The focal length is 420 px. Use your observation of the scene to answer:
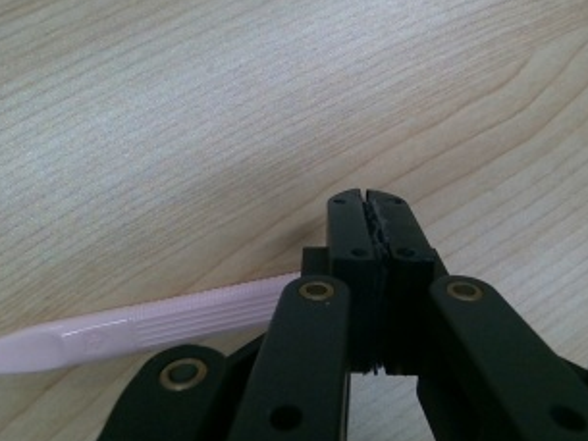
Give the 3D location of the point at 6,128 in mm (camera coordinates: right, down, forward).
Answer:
(-73, -24, 111)

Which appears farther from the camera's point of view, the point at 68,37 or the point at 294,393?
the point at 68,37

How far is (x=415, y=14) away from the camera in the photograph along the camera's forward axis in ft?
0.391

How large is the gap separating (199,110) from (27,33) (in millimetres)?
45

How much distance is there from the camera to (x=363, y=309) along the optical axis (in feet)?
0.258

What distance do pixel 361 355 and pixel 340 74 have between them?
0.078 meters

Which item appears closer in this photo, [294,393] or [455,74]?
[294,393]

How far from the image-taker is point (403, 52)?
12.0 centimetres

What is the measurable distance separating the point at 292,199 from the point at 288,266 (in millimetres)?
20

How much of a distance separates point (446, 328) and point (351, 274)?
19 millimetres

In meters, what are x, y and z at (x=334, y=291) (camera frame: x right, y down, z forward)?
(0.007, 0.012, 0.072)

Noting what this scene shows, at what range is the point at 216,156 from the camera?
0.384 ft

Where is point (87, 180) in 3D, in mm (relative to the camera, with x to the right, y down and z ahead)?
(-54, -11, 114)

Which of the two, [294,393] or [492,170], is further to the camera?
[492,170]

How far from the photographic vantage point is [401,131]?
4.80 inches

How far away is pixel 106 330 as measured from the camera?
11.8cm

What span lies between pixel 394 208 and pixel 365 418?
0.243 ft

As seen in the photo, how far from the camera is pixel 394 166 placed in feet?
0.402

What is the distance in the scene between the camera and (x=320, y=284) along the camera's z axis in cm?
7.5

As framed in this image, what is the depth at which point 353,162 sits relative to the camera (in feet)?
0.398

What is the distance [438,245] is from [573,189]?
5.0 cm
